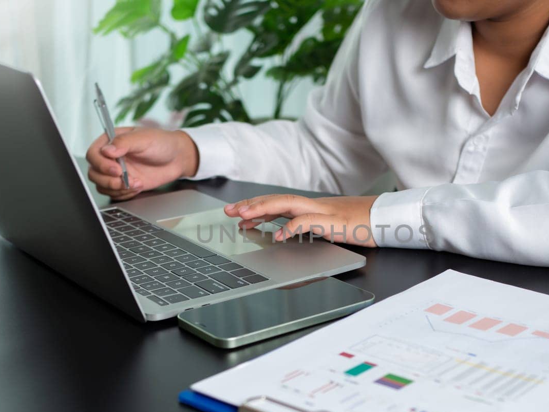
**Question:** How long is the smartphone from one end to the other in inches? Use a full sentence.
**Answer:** The longest visible dimension of the smartphone is 5.7 inches.

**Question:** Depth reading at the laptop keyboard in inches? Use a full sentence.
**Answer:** The laptop keyboard appears at a camera distance of 39.5 inches.

